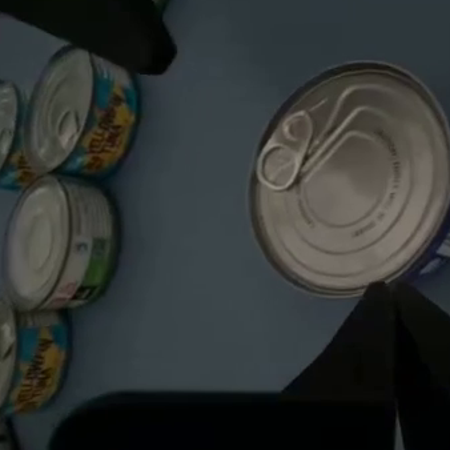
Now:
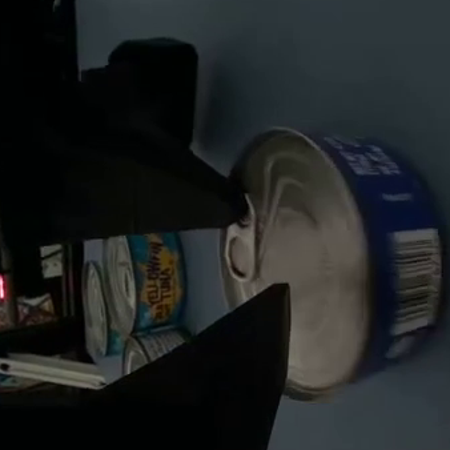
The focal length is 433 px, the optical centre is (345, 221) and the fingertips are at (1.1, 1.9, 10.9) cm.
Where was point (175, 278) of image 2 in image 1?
[122, 138]
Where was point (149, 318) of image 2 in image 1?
[79, 165]
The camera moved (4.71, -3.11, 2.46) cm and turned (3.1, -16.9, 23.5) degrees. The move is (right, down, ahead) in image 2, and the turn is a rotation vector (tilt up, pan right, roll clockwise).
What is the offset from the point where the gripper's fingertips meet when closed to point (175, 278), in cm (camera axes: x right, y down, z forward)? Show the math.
Same point in image 1: (122, 138)
Lens distortion: small
Corrected for the turn = (122, 138) rotated by (-3.1, 16.9, -23.5) degrees = (255, 230)
Parallax in x = 255 - 175 = 80 px
Pixels from centre = 255 - 345 = -90 px
Depth = (focal length * move right - pixels from centre * move ahead) / parallax = (433 * 4.71 - (-90) * 2.46) / 80 = (2039.43 - (-221.4)) / 80 = 2260.83 / 80 = 28.3 cm
Right of the camera = (x - centre x) * depth / focal length = (175 - 345) * 28.3 / 433 = -11.1 cm
Down from the camera = (y - centre y) * depth / focal length = (278 - 221) * 28.3 / 433 = 3.7 cm
Offset = (right, down, depth) - fingertips = (-11.1, 3.7, 28.3) - (1.1, 1.9, 10.9) = (-12.2, 1.8, 17.4) cm
Is that point where the fingertips would close? no
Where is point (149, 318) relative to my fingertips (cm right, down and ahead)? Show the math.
Same point in image 1: (79, 165)
Lens distortion: small
Corrected for the turn = (79, 165) rotated by (-3.1, 16.9, -23.5) degrees = (233, 267)
Parallax in x = 233 - 149 = 84 px
Pixels from centre = 233 - 345 = -112 px
Depth = (focal length * move right - pixels from centre * move ahead) / parallax = (433 * 4.71 - (-112) * 2.46) / 84 = (2039.43 - (-275.52)) / 84 = 2314.95 / 84 = 27.6 cm
Right of the camera = (x - centre x) * depth / focal length = (149 - 345) * 27.6 / 433 = -12.5 cm
Down from the camera = (y - centre y) * depth / focal length = (318 - 221) * 27.6 / 433 = 6.2 cm
Offset = (right, down, depth) - fingertips = (-12.5, 6.2, 27.6) - (1.1, 1.9, 10.9) = (-13.6, 4.3, 16.7) cm
Is that point where the fingertips would close? no
